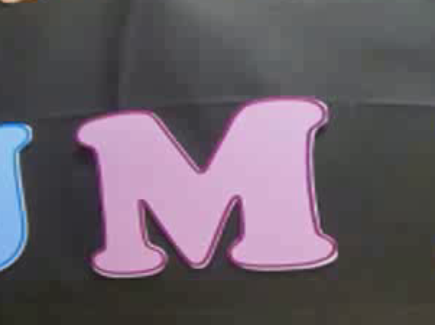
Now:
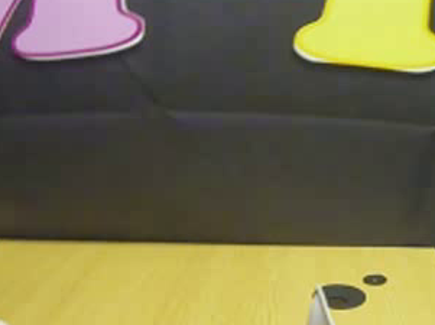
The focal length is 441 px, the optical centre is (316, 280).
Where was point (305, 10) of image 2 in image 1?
out of view
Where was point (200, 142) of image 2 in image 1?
out of view
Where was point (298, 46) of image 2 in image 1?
out of view
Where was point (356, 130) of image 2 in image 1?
out of view
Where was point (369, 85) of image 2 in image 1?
out of view
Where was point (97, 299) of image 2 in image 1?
out of view
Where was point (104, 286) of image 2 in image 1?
out of view
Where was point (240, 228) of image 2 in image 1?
out of view
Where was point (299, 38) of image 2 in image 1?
out of view
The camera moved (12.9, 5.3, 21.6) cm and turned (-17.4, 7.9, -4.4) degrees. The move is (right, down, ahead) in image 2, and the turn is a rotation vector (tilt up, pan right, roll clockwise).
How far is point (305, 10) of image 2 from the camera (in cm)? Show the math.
Same point in image 1: out of view, so can't triangulate
Estimated depth ≈ 35.4 cm
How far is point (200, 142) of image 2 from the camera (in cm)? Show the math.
Same point in image 1: out of view, so can't triangulate
Estimated depth ≈ 45.1 cm
